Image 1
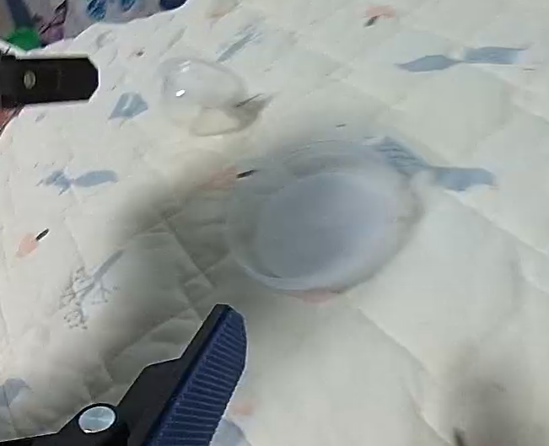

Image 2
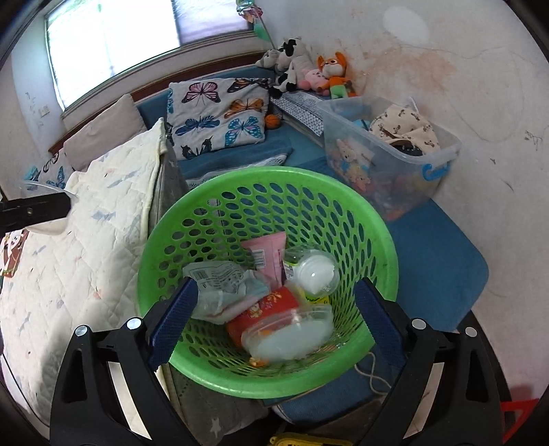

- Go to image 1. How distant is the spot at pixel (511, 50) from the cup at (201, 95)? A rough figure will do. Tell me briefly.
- About 22 cm.
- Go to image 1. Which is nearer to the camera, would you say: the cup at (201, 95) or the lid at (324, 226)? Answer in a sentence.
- Pretty sure it's the lid.
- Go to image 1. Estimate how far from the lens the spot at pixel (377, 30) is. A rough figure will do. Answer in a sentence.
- Its depth is about 39 cm.
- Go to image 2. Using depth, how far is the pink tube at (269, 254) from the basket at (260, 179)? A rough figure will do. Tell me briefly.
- Around 12 cm.
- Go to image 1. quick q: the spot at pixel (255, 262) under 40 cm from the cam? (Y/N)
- Y
